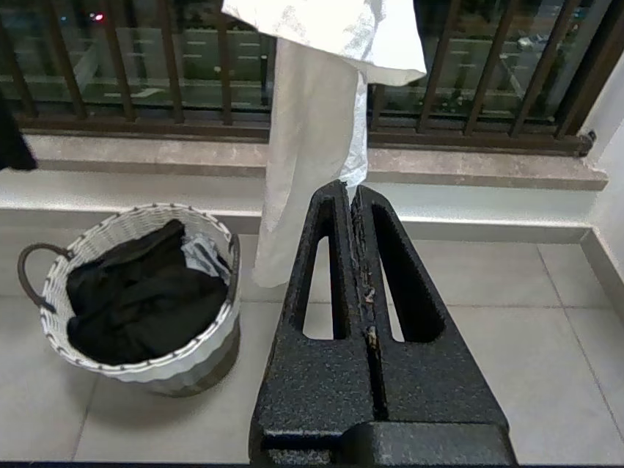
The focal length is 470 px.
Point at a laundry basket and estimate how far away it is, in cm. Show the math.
Location: (178, 367)
Edges: (31, 300), (236, 300)
Size in the image = 236 - 31 = 205 px
Physical size ≈ 37.0 cm
Distance from the camera = focal length × physical size / size in the image = 470 × 37.0 / 205 = 84.8 cm
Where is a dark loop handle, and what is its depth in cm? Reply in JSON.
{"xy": [61, 251], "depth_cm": 92.6}
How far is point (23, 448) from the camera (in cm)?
99.0
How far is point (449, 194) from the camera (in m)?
1.34
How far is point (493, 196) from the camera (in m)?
1.35
